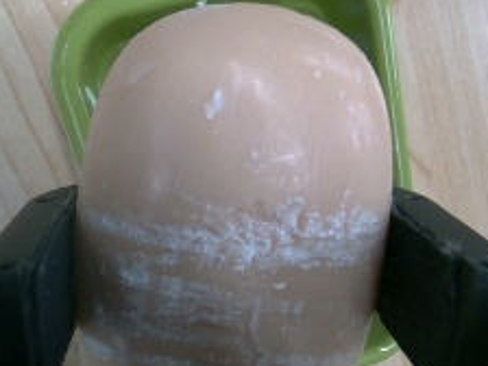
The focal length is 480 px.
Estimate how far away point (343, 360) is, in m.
0.079
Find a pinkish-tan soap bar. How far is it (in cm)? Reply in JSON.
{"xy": [234, 201], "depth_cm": 6.6}
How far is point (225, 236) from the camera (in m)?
0.067
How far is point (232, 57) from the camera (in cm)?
6.7
